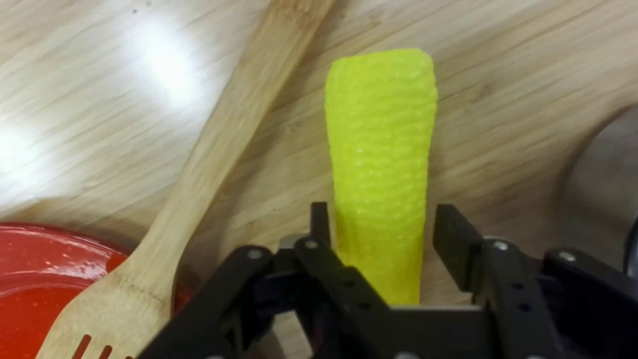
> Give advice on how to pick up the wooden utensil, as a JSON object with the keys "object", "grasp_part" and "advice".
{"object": "wooden utensil", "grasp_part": "handle", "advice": "Close the fingers across the narrow handle and lift gently so the slotted end does not drag the red dish."}
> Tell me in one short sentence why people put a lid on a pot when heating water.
A lid traps heat and steam, so the water boils sooner.
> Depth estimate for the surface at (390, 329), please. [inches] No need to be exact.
3 in
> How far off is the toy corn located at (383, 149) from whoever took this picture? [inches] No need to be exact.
6 in
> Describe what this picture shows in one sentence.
A black robotic gripper is positioned around a bright yellow, bumpy object like a toy corn cob on a wooden surface, with a slotted wooden utensil, part of a red dish and a grey metallic object nearby.
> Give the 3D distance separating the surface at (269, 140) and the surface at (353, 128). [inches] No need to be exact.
2 in
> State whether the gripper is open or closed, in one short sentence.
The gripper is open.
